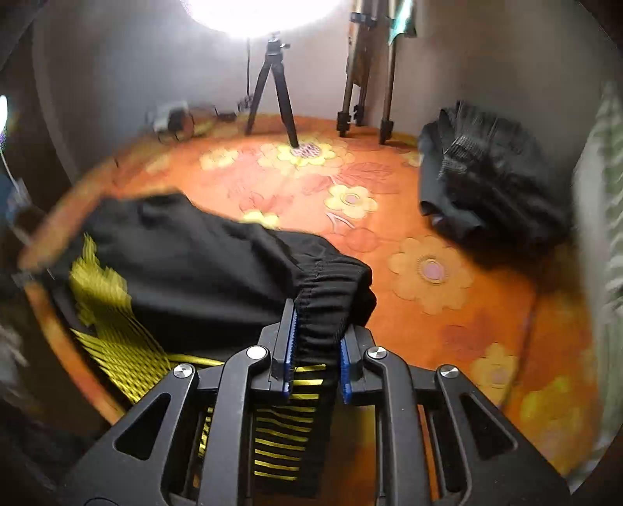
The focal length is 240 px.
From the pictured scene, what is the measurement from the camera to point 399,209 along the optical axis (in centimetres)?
29.5

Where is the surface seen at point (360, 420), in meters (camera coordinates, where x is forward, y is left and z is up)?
(0.143, -0.035, -0.130)

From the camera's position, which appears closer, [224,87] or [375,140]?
[375,140]

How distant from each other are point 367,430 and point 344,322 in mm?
113

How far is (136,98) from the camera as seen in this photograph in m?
0.533

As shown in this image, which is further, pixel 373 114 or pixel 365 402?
pixel 373 114

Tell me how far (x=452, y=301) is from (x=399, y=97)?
419mm

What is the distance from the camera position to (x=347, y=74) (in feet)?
1.125

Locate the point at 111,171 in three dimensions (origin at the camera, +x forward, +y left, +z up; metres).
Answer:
(0.400, 0.476, 0.179)

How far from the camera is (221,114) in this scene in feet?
1.633

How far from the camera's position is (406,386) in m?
0.060

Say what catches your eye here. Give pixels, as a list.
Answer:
- pants (187, 257)

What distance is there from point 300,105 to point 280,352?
55.2 cm

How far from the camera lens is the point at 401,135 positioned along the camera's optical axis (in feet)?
1.529

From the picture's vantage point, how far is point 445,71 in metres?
0.327

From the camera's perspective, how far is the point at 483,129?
27.7 centimetres

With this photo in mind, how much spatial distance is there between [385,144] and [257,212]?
0.963 feet

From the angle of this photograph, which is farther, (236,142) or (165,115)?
(165,115)
